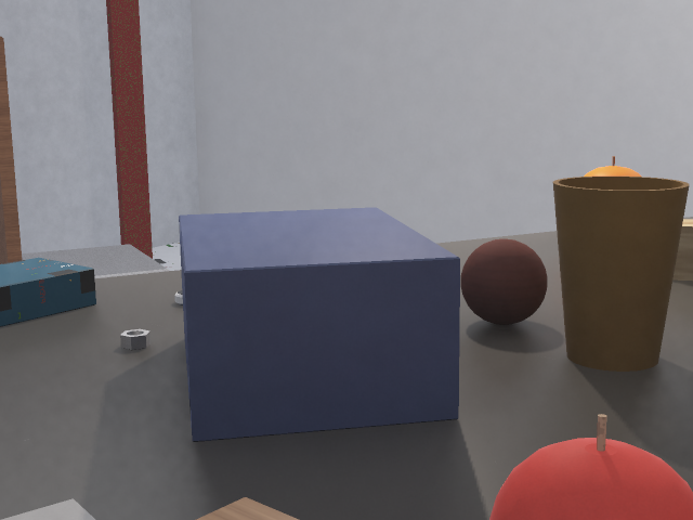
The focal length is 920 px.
How much distance separates the camera from the ball at 504,282?
A: 58.3 cm
B: 123.5 cm
A
From the camera, how far is the cup at 617,265?
A: 152.5 cm
B: 86.9 cm
C: 267.4 cm
D: 49.6 cm
D
How much is the distance from the box at 316,323 to the spot at 345,478?
A: 7.4 cm
B: 19.8 cm
C: 12.1 cm
D: 32.2 cm
A
Pick the farther one: the box at 316,323 or the spot at 556,322.
A: the spot at 556,322
B: the box at 316,323
A
Can you tell me whether the spot at 576,230 or the spot at 416,273 is closer to the camera?
A: the spot at 576,230
B: the spot at 416,273
B
